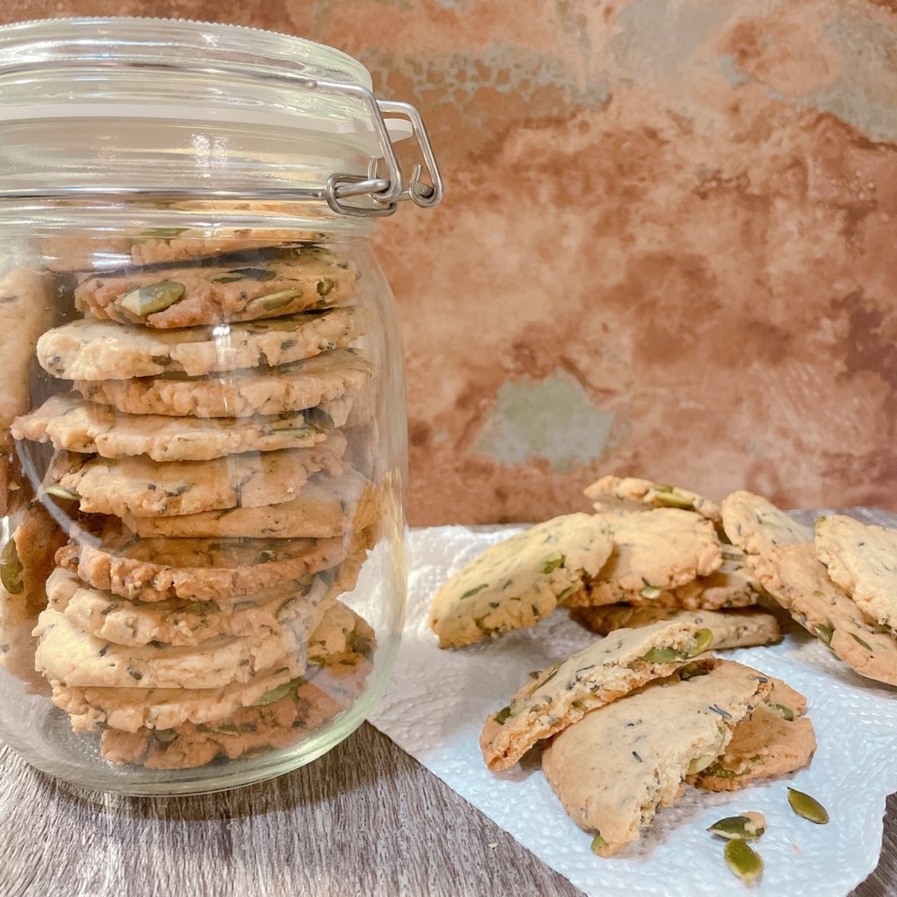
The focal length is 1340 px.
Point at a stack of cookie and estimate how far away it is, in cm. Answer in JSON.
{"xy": [204, 493], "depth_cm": 26.8}
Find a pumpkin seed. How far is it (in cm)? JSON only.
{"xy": [152, 297], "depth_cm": 27.0}
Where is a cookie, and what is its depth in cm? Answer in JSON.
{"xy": [173, 433], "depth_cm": 26.7}
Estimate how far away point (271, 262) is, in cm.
28.2
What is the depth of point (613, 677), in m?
0.301
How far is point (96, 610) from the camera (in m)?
0.272
